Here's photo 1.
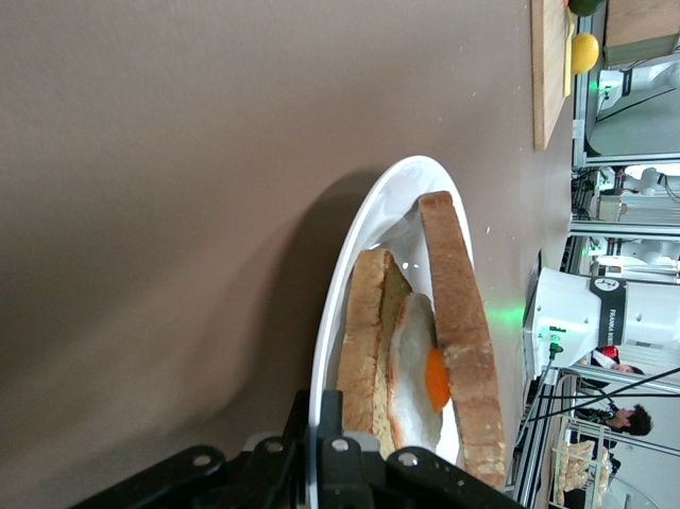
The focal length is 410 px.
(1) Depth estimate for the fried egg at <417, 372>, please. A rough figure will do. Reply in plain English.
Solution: 8 inches from the camera.
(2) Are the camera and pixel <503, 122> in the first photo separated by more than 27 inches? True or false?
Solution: false
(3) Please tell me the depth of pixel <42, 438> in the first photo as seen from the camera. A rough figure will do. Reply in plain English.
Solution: 4 inches or so.
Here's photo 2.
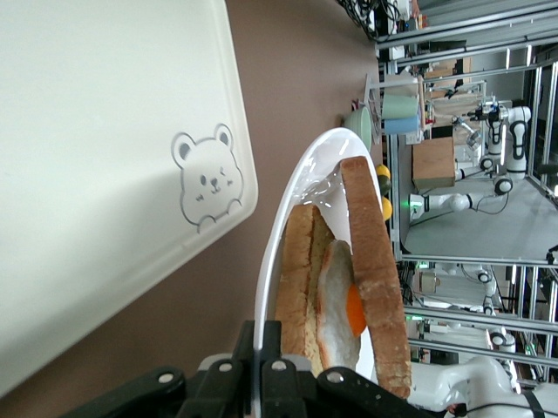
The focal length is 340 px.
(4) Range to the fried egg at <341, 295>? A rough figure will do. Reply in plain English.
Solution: Its depth is about 8 inches.
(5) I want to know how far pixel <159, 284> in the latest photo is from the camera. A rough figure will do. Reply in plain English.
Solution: It's about 12 inches away.
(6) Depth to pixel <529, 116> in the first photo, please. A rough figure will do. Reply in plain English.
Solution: About 25 inches.
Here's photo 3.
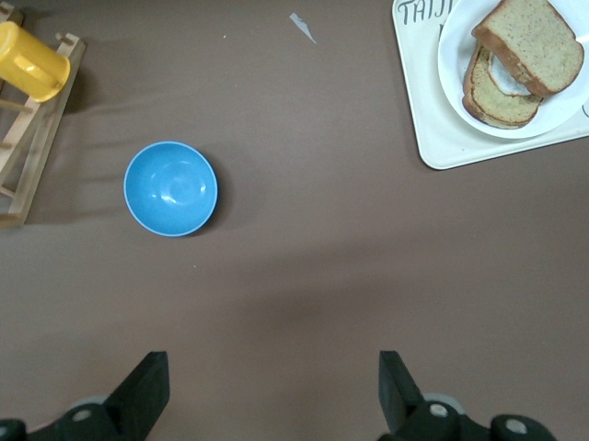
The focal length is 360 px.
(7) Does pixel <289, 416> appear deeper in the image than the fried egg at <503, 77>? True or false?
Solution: true
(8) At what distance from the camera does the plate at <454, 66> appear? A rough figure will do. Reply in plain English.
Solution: 21 inches from the camera.
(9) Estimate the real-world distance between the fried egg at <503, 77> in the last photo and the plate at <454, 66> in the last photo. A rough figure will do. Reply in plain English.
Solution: 3 inches
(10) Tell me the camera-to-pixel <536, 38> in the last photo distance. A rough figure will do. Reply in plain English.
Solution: 18 inches or so.
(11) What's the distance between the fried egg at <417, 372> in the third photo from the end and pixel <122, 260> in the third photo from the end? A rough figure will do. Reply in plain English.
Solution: About 5 inches.
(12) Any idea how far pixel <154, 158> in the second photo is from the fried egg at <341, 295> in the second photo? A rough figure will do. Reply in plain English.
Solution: Around 8 inches.
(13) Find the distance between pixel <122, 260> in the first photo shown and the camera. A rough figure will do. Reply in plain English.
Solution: Approximately 5 inches.
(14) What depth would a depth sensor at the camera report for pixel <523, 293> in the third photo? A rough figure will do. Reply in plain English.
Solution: Estimated at 22 inches.
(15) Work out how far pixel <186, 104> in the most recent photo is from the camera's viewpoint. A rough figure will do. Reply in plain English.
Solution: I'd estimate 21 inches.
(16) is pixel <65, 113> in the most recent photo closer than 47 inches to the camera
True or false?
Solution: true
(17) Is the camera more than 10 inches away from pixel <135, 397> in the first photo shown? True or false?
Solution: false
